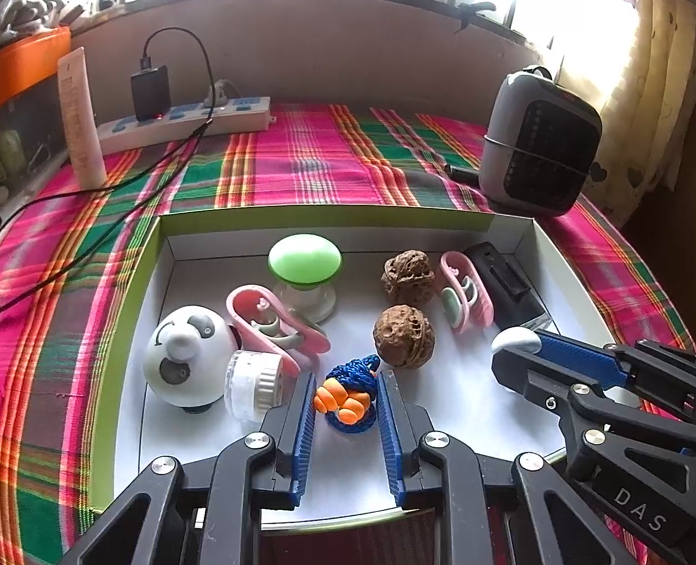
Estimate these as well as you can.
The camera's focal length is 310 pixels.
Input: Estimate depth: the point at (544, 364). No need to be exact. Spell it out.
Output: Eleven centimetres.
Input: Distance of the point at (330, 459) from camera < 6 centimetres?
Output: No.
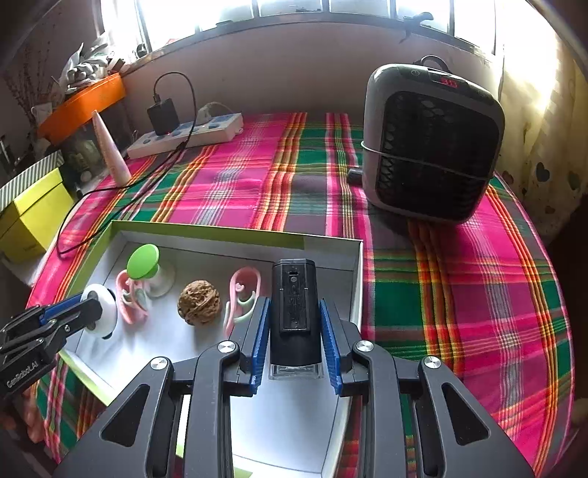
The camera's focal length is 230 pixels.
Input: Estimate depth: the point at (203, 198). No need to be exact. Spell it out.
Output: Twenty-four centimetres.
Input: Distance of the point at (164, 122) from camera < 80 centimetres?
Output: Yes.
